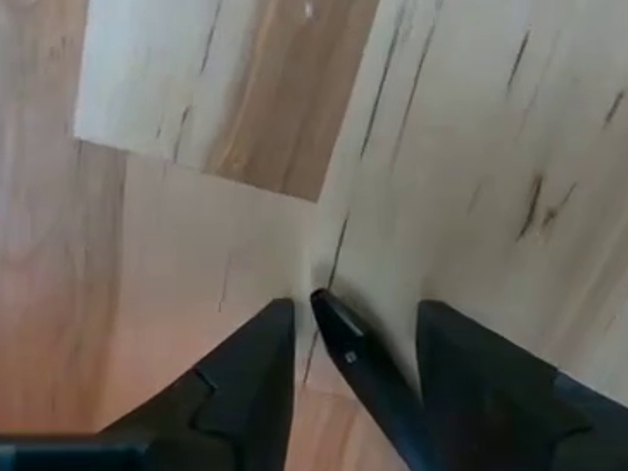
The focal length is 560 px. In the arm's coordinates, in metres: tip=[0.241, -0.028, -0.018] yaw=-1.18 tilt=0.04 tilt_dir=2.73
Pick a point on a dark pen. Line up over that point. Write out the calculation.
Dark pen: pixel (361, 385)
Spot straight below the gripper: (365, 328)
Error right in the image ≈ 0.000 m
Error up in the image ≈ -0.014 m
Image right, in the arm's axes = (cos(yaw), sin(yaw)) = (cos(-1.18), sin(-1.18)) = (0.381, -0.925)
Image up, in the arm's axes = (-sin(yaw), cos(yaw)) = (0.925, 0.381)
Move = error right × image right + error up × image up = 0.000 × (0.381, -0.925) + (-0.014) × (0.925, 0.381) = (-0.013, -0.005) m
Goal = tip + move = (0.241, -0.028) + (-0.013, -0.005) = (0.228, -0.033) m
Length of the move = √((-0.013)² + (-0.005)²) = 0.014 m
Lined up already (within 0.02 m)? 0.014 < 0.02, so yes
